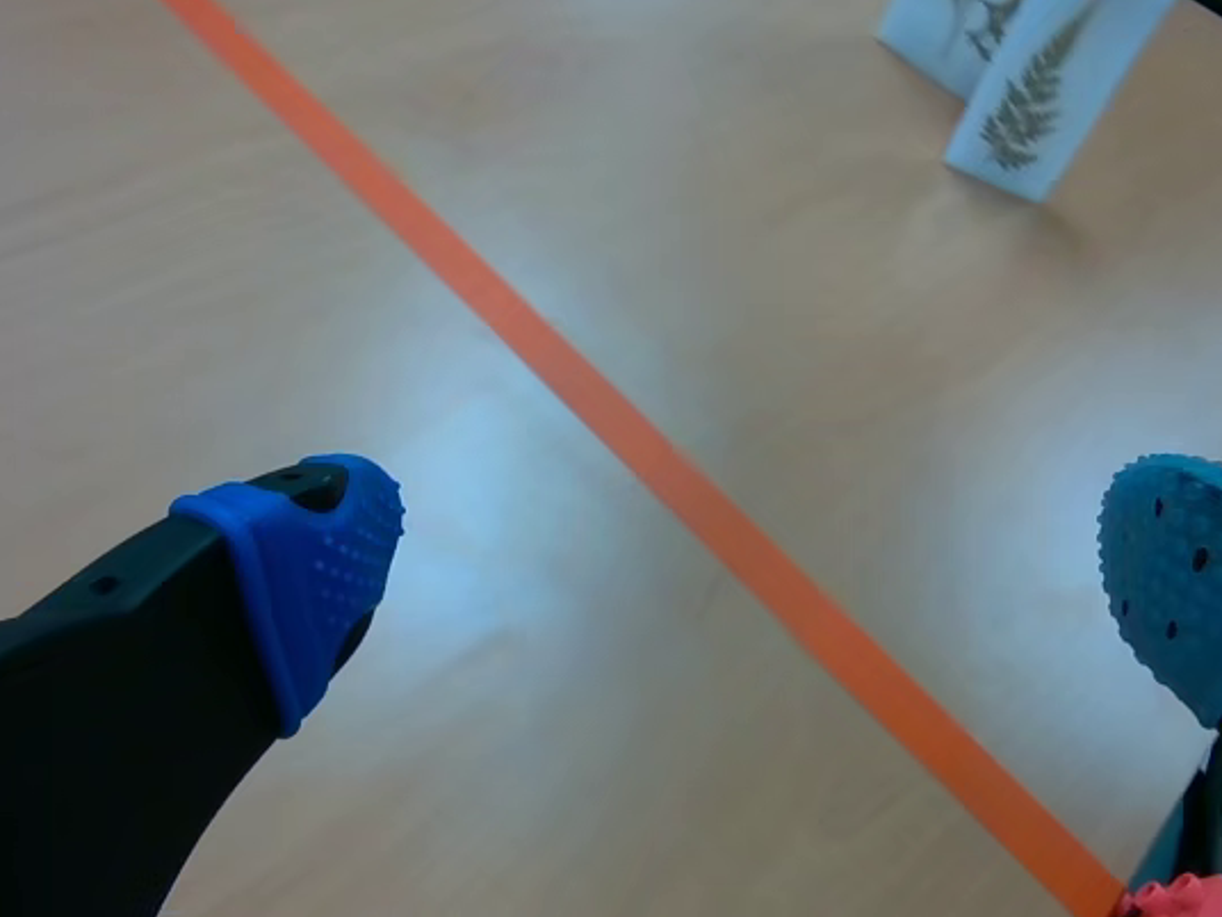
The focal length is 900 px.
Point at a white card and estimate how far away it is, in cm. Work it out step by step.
Pixel: (1095, 7)
Edges: (1006, 44), (1110, 101)
Apparent size = sqrt((1110 - 1006)^2 + (101 - 44)^2) = 119 px
Actual size ≈ 5.6 cm
Depth = focal length * actual size / apparent size = 900 * 5.6 / 119 = 42.4 cm
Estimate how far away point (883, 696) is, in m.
0.286
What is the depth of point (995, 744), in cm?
28.4
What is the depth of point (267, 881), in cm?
22.5
